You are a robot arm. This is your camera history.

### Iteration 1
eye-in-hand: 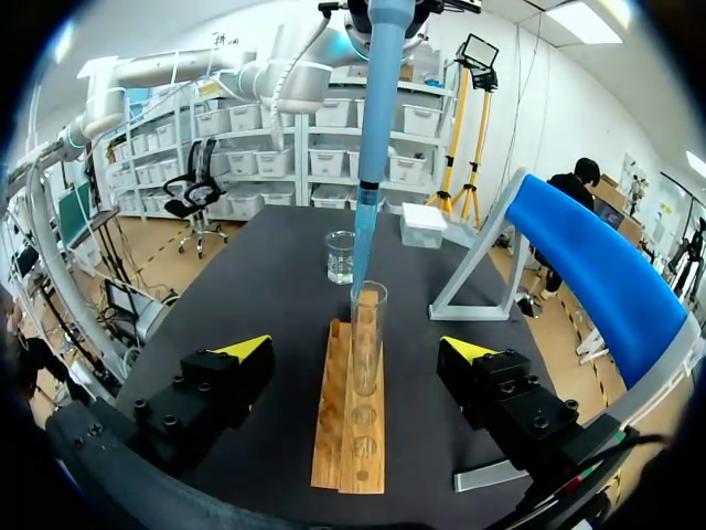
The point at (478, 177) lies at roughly 2.10 metres from the camera.
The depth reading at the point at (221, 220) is 2.25 metres.
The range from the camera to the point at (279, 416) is 0.23 metres.

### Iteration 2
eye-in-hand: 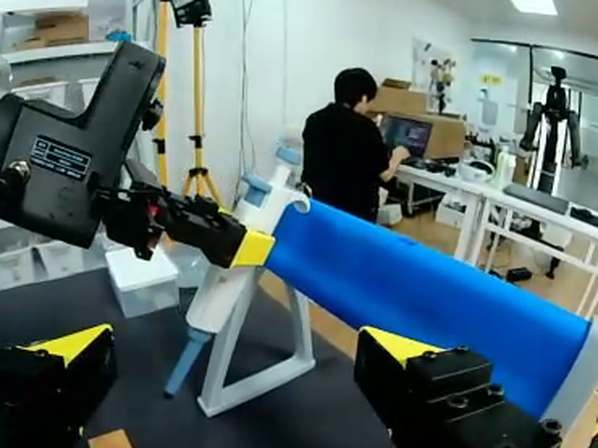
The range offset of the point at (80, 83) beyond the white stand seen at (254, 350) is 0.86 metres.

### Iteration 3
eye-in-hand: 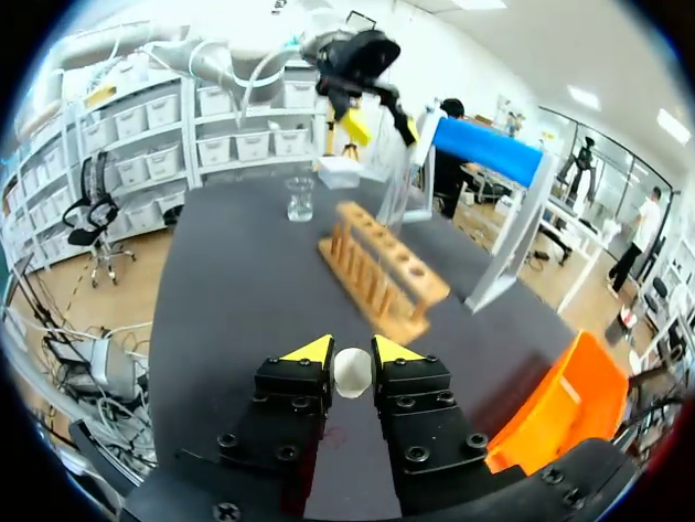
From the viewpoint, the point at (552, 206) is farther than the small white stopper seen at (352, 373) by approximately 1.05 metres.
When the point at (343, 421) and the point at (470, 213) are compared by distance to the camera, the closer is the point at (343, 421).
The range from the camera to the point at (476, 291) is 0.33 metres.
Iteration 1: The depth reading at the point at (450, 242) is 0.60 metres.
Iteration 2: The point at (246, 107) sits 2.51 metres from the camera.
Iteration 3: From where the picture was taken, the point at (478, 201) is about 2.87 metres away.
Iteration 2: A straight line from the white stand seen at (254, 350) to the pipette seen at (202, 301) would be 0.26 metres long.
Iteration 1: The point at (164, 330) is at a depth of 0.29 metres.
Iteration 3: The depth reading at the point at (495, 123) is 3.01 metres.
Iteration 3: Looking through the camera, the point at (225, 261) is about 0.39 metres away.
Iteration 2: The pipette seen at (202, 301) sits 0.24 metres from the camera.
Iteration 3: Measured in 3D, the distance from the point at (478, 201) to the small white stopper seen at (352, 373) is 3.45 metres.
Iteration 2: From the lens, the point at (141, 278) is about 0.50 metres away.
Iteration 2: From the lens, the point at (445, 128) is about 3.04 metres away.
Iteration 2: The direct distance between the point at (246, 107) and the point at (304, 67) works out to 0.71 metres.
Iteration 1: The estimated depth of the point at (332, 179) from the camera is 1.83 metres.
